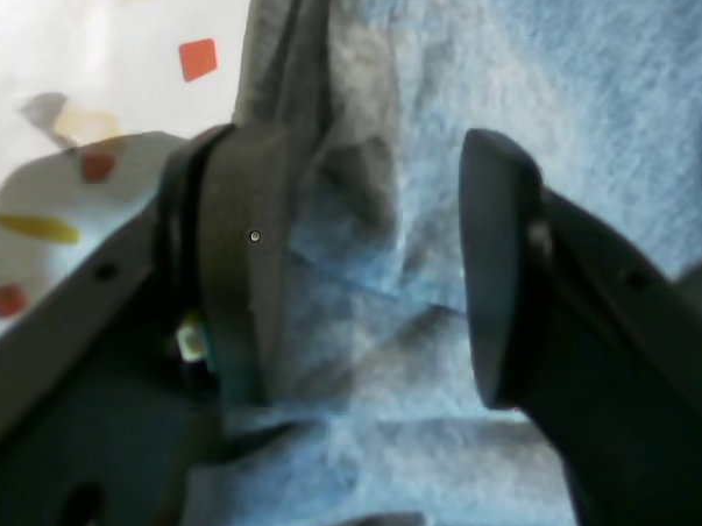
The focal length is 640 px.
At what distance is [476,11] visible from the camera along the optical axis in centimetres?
15.4

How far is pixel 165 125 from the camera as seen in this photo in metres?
0.122

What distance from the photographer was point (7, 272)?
11.1cm

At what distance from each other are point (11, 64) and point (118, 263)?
4.6 cm

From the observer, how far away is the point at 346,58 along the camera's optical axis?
139 millimetres

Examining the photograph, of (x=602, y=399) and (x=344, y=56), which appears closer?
(x=602, y=399)

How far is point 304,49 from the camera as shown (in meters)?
0.136

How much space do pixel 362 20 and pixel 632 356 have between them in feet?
0.323

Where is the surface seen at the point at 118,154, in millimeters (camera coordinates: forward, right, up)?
(118, -43, 20)

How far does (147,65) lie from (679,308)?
9.8 centimetres

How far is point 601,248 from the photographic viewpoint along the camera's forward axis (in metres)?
0.085

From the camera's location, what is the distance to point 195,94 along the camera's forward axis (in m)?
0.125

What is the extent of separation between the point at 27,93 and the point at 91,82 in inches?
0.42

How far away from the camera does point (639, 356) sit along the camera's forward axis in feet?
0.224

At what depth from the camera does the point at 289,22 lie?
133 millimetres

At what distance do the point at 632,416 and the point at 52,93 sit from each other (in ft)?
0.335

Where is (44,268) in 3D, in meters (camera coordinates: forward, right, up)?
(0.114, -0.054, -0.001)

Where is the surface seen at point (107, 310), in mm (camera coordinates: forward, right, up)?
(75, -28, -5)
